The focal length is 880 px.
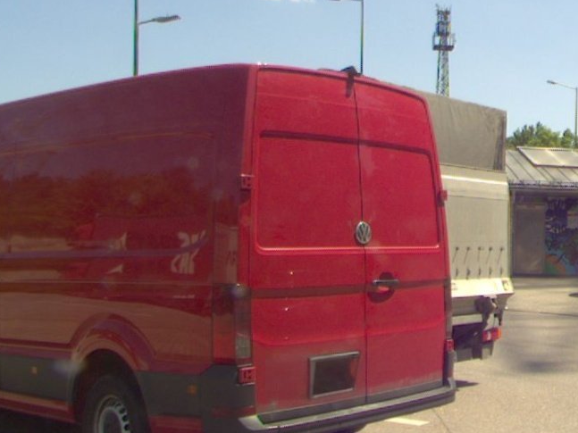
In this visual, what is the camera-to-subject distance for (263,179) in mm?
5199

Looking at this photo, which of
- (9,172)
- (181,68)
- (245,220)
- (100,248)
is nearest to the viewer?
(245,220)

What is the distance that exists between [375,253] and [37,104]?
2889 millimetres

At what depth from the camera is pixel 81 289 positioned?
6.17m

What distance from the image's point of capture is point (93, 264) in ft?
19.9

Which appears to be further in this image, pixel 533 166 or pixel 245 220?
pixel 533 166

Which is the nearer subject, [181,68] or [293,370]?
[293,370]

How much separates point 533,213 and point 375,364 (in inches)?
936

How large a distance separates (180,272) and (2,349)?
7.18 feet

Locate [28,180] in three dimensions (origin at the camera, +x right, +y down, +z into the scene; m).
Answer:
(-1.79, -0.24, 6.94)

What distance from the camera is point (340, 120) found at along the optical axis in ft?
18.2

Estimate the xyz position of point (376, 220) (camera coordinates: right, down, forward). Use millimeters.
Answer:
(560, 24, 5684)

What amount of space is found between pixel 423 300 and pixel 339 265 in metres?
0.81

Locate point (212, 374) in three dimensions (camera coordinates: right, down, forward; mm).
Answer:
(-401, 841, 5078)

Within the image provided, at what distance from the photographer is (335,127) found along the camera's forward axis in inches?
217

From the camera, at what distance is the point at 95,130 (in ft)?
20.7

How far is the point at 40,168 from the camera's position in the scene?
22.3 ft

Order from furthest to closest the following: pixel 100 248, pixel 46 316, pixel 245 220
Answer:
pixel 46 316, pixel 100 248, pixel 245 220

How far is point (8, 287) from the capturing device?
6909 mm

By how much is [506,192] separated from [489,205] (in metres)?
0.36

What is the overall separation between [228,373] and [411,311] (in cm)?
142

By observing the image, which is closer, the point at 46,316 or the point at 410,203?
the point at 410,203

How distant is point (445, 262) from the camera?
20.2ft
